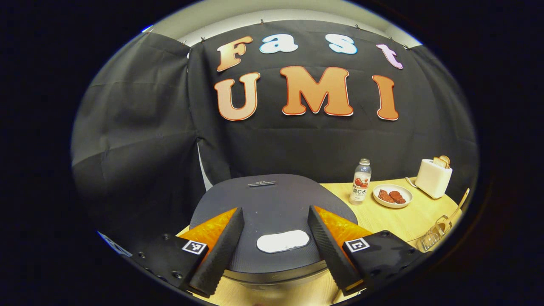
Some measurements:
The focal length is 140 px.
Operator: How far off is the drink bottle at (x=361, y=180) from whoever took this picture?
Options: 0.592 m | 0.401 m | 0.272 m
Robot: 0.401 m
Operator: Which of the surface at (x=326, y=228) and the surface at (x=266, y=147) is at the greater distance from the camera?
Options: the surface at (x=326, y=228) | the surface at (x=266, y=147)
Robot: the surface at (x=266, y=147)
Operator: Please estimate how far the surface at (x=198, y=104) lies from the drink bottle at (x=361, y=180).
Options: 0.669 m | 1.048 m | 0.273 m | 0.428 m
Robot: 1.048 m
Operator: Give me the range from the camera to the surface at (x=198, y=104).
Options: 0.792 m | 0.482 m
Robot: 0.792 m
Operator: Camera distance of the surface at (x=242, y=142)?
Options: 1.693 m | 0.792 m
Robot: 0.792 m
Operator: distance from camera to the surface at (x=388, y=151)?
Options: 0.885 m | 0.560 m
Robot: 0.560 m
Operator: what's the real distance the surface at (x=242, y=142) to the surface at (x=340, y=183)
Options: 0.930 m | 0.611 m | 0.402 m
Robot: 0.611 m
